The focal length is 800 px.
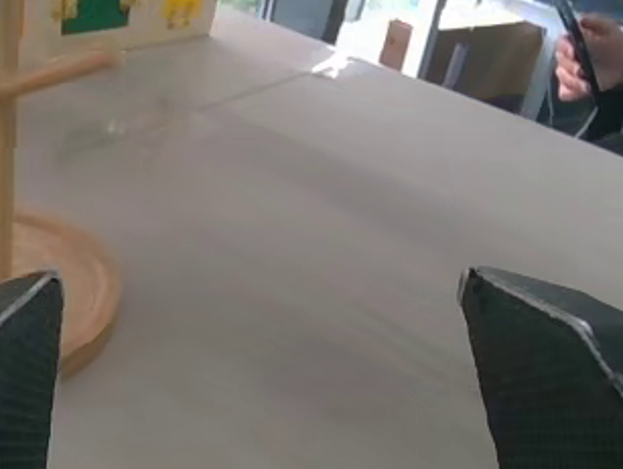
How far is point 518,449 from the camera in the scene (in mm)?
89

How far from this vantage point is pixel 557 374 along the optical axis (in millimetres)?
81

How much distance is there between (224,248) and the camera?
16.95 inches

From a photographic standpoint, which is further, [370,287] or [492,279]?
[370,287]

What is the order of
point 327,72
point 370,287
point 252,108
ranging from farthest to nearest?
point 327,72 → point 252,108 → point 370,287

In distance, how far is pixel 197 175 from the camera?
1.638ft

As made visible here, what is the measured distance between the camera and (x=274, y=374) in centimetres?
35.0

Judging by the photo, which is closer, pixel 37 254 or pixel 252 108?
pixel 37 254

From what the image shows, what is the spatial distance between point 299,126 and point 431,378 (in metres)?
0.286

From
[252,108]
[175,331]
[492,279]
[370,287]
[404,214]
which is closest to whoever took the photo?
[492,279]

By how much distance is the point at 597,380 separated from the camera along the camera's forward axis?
0.074 meters

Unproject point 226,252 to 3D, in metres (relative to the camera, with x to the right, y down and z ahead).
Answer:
(-0.046, 0.010, 0.429)

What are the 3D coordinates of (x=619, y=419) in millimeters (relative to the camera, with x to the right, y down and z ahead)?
(26, 16, 71)

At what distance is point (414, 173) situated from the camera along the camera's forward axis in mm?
580

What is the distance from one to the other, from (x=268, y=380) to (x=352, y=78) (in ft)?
1.492

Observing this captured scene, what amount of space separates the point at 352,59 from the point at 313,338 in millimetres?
472

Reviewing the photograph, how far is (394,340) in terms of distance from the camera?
39.3cm

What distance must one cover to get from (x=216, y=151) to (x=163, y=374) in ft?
0.778

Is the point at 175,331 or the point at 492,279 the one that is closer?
the point at 492,279

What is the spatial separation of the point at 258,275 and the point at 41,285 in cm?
32.5

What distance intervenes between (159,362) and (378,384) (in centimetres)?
9.7

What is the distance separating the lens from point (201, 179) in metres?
0.497

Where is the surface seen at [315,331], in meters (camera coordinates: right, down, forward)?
(0.001, 0.047, 0.385)
